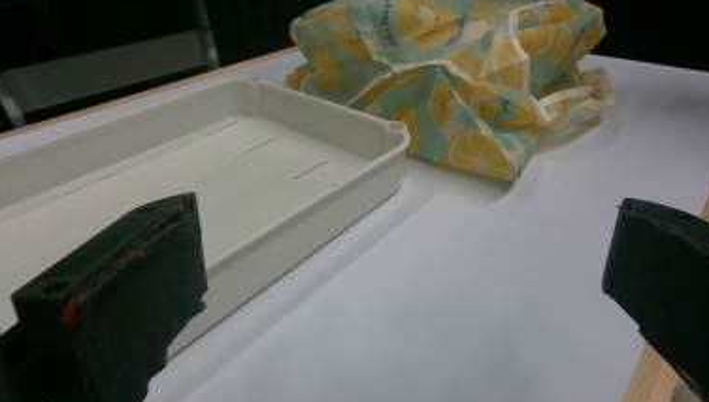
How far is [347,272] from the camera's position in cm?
23.2

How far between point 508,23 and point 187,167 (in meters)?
0.272

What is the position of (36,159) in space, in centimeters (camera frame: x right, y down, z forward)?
(-22.3, -2.9, 29.1)

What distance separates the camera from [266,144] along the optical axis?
13.95 inches

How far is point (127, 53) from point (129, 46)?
30mm

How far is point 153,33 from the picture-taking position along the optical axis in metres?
1.671

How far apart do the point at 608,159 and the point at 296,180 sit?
0.247 meters

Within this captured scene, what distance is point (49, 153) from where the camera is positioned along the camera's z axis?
0.295 meters

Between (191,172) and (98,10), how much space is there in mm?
1656

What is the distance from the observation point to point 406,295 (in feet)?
0.710

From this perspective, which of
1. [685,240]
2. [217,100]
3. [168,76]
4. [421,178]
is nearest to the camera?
[685,240]

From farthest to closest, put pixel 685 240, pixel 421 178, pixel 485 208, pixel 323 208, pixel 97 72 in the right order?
pixel 97 72 > pixel 421 178 > pixel 485 208 > pixel 323 208 > pixel 685 240

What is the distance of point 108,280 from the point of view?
0.062 metres

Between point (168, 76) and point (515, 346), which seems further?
point (168, 76)

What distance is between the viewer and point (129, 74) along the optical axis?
1663 millimetres

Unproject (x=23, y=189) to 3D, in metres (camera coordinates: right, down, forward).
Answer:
(-0.232, -0.008, 0.291)

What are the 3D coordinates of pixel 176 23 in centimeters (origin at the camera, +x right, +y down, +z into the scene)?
(-72.5, -72.3, 167.3)

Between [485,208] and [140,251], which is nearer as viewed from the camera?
[140,251]

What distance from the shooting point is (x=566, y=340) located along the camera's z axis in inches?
7.45

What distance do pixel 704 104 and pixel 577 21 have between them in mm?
196

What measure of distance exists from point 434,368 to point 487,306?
0.047m

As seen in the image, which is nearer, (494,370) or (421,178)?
(494,370)

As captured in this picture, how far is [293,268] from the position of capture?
23.6 cm
